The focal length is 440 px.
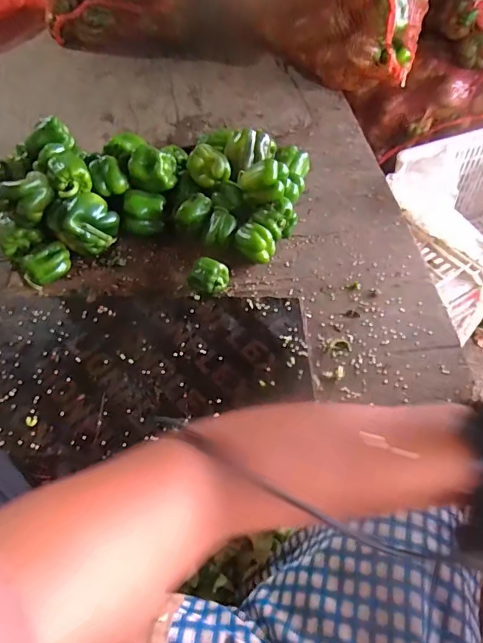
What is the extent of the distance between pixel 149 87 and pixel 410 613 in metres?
1.181

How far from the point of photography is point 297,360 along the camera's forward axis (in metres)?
0.646

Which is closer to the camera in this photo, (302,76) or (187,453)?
(187,453)

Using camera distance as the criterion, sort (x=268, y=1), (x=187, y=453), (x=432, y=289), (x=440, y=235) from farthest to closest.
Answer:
(x=268, y=1) > (x=440, y=235) > (x=432, y=289) > (x=187, y=453)

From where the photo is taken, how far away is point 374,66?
975mm

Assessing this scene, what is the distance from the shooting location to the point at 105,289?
0.740m

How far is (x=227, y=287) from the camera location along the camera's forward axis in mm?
736

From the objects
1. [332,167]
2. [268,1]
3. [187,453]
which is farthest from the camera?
[268,1]

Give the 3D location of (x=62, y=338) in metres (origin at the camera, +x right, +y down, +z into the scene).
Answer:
(-0.276, 0.027, 0.683)

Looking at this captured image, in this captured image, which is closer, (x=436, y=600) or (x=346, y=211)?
(x=436, y=600)

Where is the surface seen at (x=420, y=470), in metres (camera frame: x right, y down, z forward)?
(0.106, 0.088, 0.263)

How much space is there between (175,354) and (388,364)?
12.32 inches

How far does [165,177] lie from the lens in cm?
78.2

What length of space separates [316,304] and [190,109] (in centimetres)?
62.5

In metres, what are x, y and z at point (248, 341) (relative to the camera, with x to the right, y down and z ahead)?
(0.010, 0.029, 0.666)

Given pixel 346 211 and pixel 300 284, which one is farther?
pixel 346 211

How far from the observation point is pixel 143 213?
30.65 inches

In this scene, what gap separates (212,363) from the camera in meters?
0.646

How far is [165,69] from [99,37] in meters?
0.264

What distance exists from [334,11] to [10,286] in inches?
34.30

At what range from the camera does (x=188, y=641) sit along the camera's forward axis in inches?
14.84

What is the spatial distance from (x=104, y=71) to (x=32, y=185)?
692 millimetres

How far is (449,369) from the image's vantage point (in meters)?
0.646
